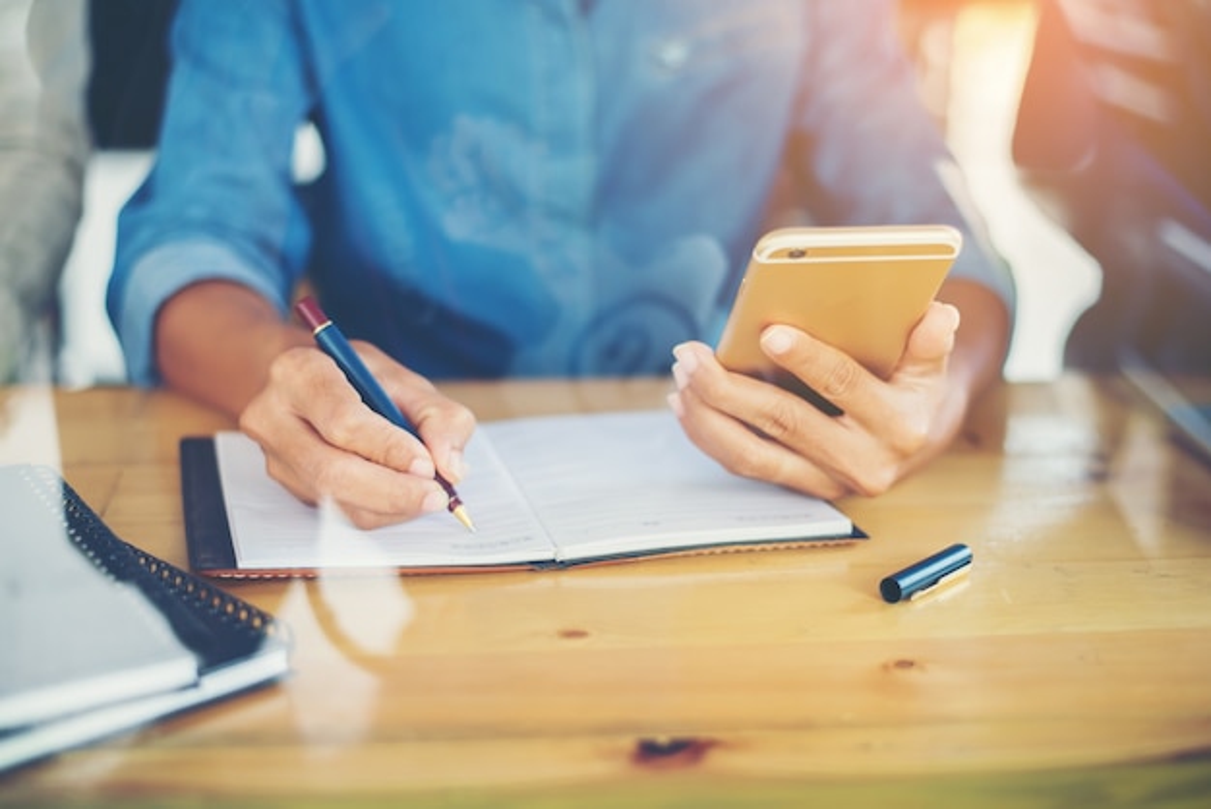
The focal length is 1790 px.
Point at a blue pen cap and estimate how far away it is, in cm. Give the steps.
Location: (925, 573)
Endpoints: (883, 595), (970, 550)
Span in the image = √((970 - 883)² + (595 - 550)²) = 98 px
Actual span ≈ 3.9 cm
Depth = focal length · actual span / span in the image = 1790 · 3.9 / 98 = 71.2 cm
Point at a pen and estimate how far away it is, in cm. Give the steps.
Location: (366, 386)
Endpoints: (300, 300), (474, 529)
Span in the image = √((474 - 300)² + (529 - 300)²) = 288 px
Actual span ≈ 11.6 cm
Depth = focal length · actual span / span in the image = 1790 · 11.6 / 288 = 72.1 cm
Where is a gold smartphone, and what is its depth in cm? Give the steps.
Location: (838, 295)
Endpoints: (720, 337), (962, 244)
Span in the image = √((962 - 720)² + (337 - 244)²) = 259 px
Actual span ≈ 10.4 cm
Depth = focal length · actual span / span in the image = 1790 · 10.4 / 259 = 71.9 cm
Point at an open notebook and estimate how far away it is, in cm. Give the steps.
Location: (507, 504)
Endpoints: (188, 515), (844, 515)
Span in the image = 844 - 188 = 656 px
Actual span ≈ 27.6 cm
Depth = focal length · actual span / span in the image = 1790 · 27.6 / 656 = 75.3 cm
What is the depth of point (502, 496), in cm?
76.5
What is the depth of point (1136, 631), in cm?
69.7
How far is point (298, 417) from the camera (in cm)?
73.5
